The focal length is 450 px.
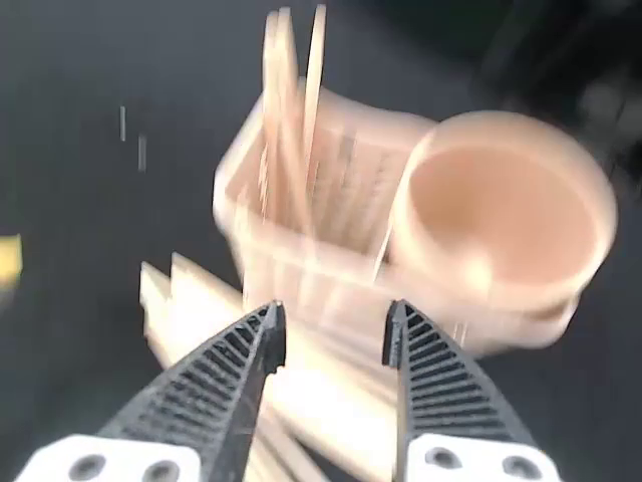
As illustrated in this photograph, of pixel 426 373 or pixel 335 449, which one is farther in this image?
pixel 335 449

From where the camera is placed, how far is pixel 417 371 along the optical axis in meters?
0.098

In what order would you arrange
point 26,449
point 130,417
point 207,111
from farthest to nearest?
1. point 207,111
2. point 26,449
3. point 130,417

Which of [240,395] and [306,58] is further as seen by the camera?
[306,58]

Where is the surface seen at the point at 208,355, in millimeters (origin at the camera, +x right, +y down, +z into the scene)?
(-25, 28, 105)

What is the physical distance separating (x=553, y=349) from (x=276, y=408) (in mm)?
190

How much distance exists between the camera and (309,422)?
0.285 meters

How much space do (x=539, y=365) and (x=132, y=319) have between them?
27.1 cm

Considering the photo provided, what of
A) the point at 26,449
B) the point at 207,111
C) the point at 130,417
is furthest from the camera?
the point at 207,111

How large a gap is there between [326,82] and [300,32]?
5.1 cm

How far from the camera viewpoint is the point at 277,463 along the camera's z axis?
0.910ft

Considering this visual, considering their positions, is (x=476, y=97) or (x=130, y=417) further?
(x=476, y=97)

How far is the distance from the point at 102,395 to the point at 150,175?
149mm

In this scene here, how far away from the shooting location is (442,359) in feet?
0.336

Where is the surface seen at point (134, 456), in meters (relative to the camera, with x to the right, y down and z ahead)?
(-0.029, 0.036, 0.074)

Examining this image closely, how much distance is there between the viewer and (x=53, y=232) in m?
0.310

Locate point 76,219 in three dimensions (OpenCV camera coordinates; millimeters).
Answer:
(-164, -11, 314)

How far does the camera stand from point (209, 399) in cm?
9.1

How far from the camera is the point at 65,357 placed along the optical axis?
0.288 metres

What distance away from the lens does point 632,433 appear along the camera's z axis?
0.981 feet

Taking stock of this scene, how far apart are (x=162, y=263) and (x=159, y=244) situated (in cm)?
1.4

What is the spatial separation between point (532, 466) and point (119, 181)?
31.2 cm

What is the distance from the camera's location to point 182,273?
12.05 inches
